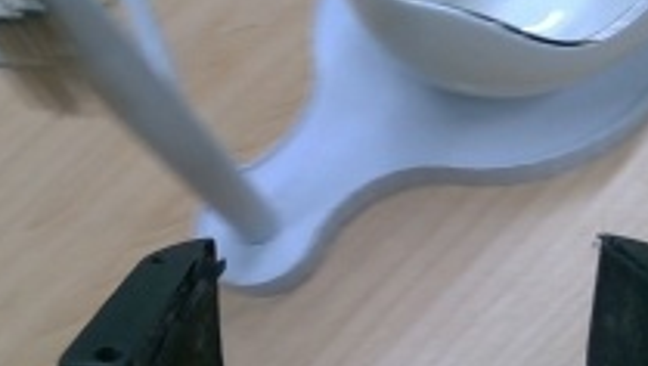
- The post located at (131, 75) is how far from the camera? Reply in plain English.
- The post located at (131, 75) sits 195mm from the camera.
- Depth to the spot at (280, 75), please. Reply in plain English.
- The camera is separated from the spot at (280, 75) by 342mm.
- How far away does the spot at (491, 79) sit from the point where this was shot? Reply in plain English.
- Along the camera's viewing axis, the spot at (491, 79) is 240mm out.
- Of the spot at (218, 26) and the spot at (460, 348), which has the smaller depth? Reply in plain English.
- Of the spot at (218, 26) and the spot at (460, 348), the camera is closer to the spot at (460, 348).
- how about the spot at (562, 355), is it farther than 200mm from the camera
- yes
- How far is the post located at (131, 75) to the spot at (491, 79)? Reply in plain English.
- distance from the post located at (131, 75) to the spot at (491, 79) is roughly 122mm
